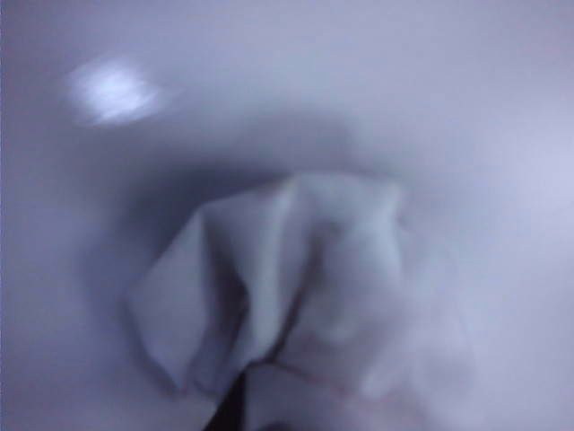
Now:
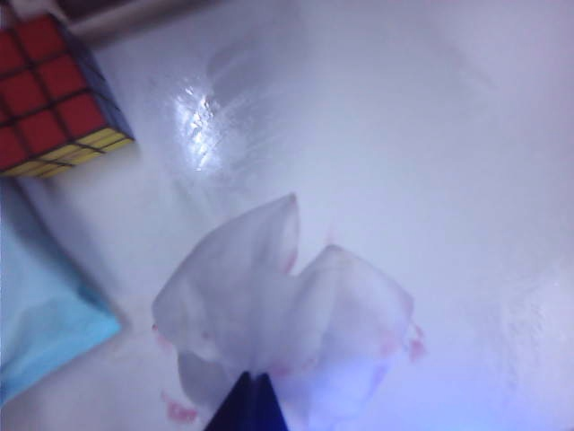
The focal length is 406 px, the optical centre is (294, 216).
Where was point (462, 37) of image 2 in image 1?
out of view
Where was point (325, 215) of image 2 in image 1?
out of view
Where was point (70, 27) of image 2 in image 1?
out of view
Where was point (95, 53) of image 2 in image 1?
out of view
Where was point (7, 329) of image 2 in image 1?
out of view
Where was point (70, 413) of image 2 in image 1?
out of view
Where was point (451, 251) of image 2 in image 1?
out of view
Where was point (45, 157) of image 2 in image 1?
out of view
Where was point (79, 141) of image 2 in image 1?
out of view
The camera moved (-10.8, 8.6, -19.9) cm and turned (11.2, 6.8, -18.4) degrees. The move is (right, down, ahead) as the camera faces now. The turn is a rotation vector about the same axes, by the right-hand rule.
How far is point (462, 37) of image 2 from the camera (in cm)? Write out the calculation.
Same point in image 1: out of view, so can't triangulate
Depth by eye ≈ 27.8 cm
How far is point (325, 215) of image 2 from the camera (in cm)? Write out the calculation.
Same point in image 1: out of view, so can't triangulate
Depth by eye ≈ 27.7 cm
